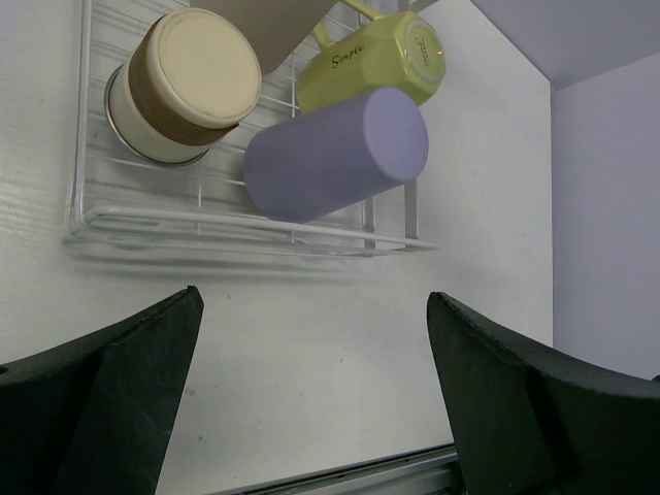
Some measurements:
Operator: would the lavender cup at (335, 155) be more than 140mm across
Reply YES or NO.
Robot: NO.
Operator: For the tan cup at (249, 25) and the cream-and-brown cup at (197, 72), whose distance to the camera is larger?
Robot: That's the tan cup.
Operator: Depth to the dish rack, please. I need it in mm.
Robot: I'd say 192mm.
Operator: How far from the camera would you say the yellow-green mug is? I need it in mm.
Robot: It's 295mm away.
Operator: How far is the lavender cup at (335, 155) from me, looking through this camera? I need it in mm.
Robot: 254mm from the camera.
